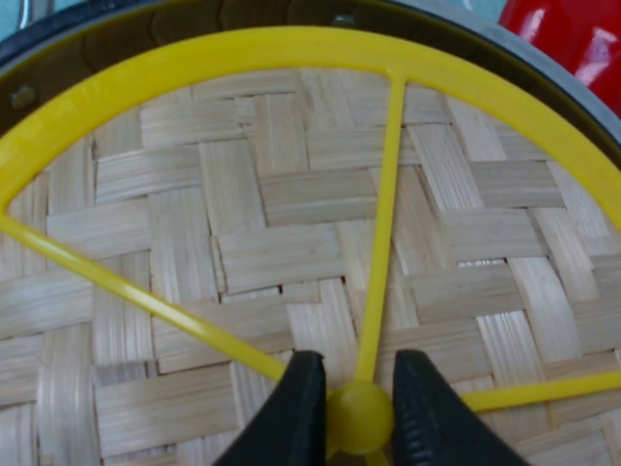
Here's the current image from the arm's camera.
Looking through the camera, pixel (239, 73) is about 0.159 metres away.
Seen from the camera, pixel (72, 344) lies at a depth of 0.125 metres.
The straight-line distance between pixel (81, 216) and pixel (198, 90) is 0.044 metres.
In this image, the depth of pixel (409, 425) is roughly 0.095 metres.
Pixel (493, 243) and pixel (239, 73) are 0.080 metres apart.
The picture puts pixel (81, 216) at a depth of 0.138 metres.
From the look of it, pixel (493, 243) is 0.145 metres from the camera.
